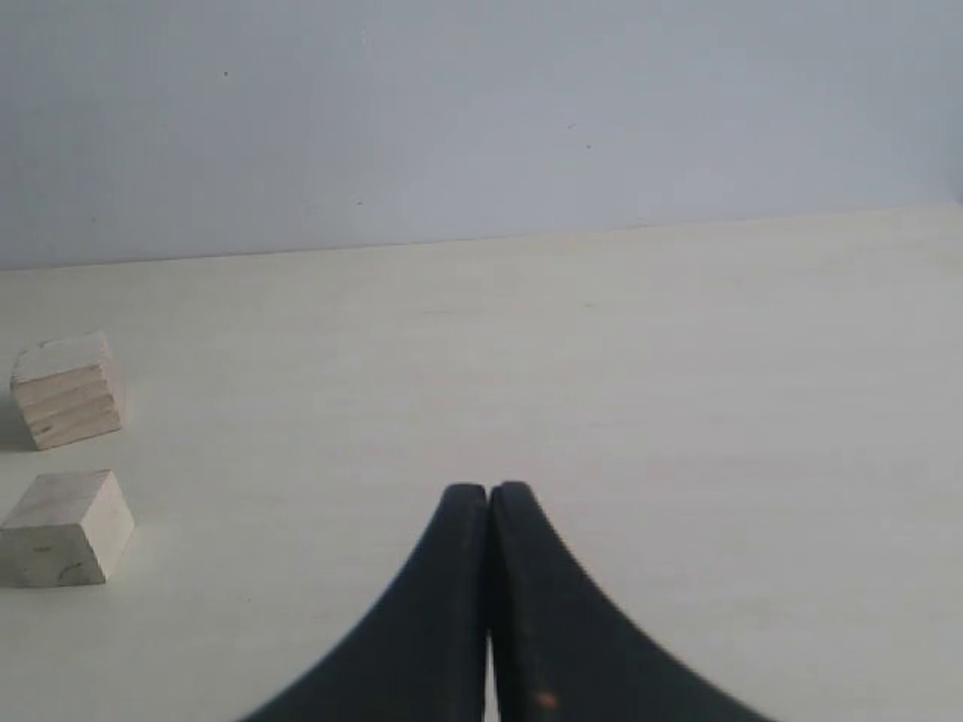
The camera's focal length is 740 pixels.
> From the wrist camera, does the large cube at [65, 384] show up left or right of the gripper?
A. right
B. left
B
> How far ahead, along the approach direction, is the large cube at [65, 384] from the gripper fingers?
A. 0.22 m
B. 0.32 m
B
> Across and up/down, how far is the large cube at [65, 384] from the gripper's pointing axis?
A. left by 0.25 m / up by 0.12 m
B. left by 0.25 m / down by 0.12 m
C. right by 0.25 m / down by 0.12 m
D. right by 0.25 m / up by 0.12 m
B
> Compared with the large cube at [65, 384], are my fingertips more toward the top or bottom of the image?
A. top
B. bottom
B
